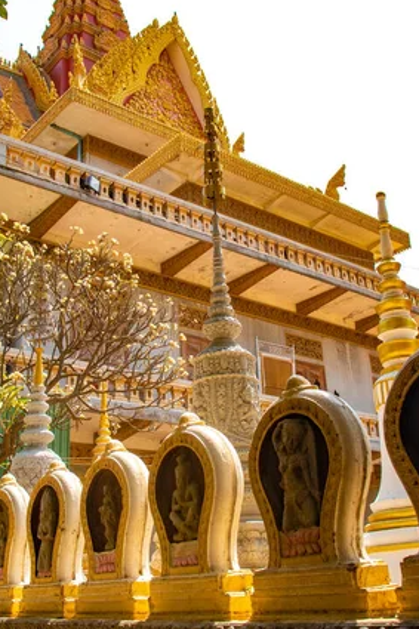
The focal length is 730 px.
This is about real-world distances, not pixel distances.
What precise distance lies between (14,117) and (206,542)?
15.7 m

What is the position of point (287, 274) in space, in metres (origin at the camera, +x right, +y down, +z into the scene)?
(1.77, -0.91, 16.65)

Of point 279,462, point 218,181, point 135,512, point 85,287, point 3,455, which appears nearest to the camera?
point 279,462

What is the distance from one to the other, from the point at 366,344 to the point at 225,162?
20.9 feet

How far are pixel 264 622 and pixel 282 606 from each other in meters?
0.08

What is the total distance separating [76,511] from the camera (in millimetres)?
3518

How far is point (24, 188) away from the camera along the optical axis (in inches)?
497

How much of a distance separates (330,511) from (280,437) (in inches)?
12.3

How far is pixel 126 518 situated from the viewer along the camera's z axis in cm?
307

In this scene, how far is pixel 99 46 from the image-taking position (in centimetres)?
2175

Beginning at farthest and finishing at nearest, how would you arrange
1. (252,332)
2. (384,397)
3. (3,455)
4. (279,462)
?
(252,332)
(3,455)
(384,397)
(279,462)

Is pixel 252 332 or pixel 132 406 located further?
pixel 252 332

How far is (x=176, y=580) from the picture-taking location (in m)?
2.67

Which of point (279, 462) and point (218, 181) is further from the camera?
point (218, 181)

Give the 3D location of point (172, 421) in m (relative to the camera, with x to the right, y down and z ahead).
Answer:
(-0.66, 1.88, 12.97)

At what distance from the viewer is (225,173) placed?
18992 mm

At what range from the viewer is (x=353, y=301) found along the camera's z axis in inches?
726

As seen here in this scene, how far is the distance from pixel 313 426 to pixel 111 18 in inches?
900

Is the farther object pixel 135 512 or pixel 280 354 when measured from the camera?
pixel 280 354

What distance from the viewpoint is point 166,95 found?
20090 mm

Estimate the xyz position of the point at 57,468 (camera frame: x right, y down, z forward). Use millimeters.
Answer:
(-792, 798, 3788)

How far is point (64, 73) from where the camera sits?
20.6 metres

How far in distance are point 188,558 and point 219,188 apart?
4719 millimetres
